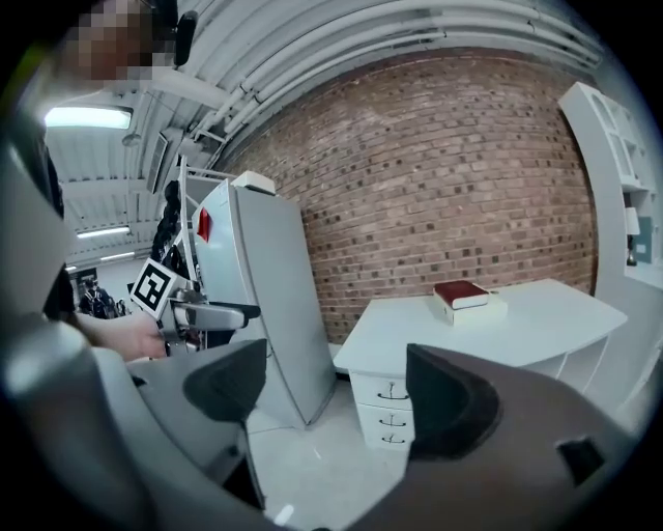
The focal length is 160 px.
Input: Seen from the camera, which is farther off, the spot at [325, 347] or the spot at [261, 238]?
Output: The farther one is the spot at [325, 347].
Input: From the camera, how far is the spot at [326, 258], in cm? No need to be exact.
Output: 111 cm from the camera.
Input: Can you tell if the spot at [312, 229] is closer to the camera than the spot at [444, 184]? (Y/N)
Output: N.
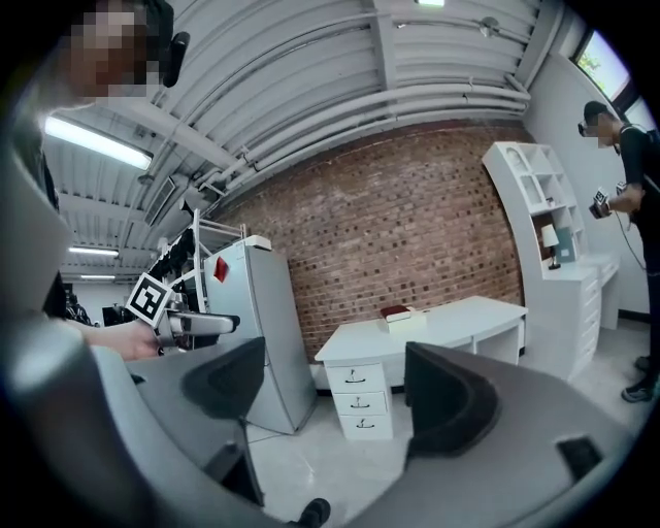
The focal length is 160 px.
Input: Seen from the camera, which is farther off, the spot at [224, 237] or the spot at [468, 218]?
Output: The farther one is the spot at [224, 237].
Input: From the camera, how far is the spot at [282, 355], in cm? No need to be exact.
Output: 106 cm from the camera.
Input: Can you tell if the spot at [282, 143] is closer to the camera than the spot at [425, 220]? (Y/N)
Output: N.
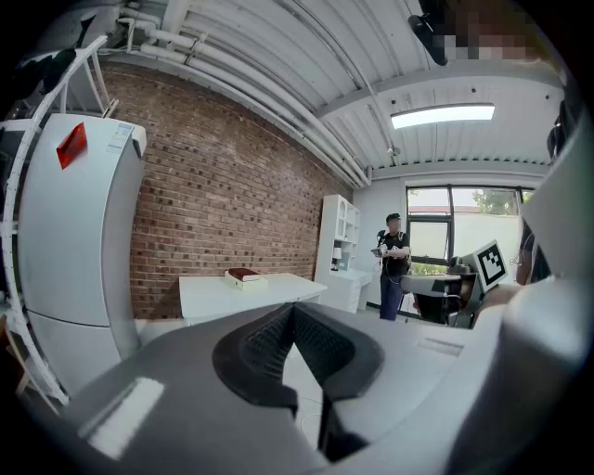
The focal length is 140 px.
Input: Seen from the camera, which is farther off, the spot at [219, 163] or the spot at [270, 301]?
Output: The farther one is the spot at [219, 163].
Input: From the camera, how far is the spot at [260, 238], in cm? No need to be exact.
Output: 148 cm from the camera.
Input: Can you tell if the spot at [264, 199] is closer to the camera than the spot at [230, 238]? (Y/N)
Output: N.
